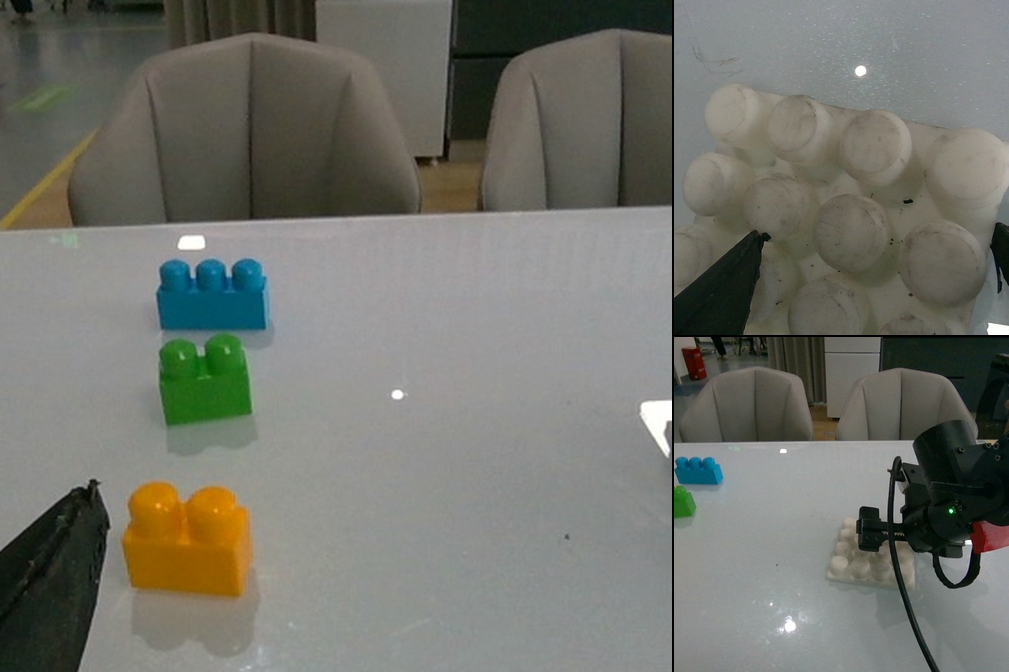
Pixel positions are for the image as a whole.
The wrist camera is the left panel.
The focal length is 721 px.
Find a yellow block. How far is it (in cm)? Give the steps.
Position in the image: (191, 541)
Opposite edges: (125, 534), (252, 545)
Size in the image = √((252 − 125)² + (545 − 534)²) = 127 px
Physical size ≈ 6.9 cm
Depth = focal length × physical size / size in the image = 721 × 6.9 / 127 = 39.2 cm
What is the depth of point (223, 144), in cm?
104.9
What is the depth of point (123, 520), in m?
0.451
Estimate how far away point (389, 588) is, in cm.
40.0
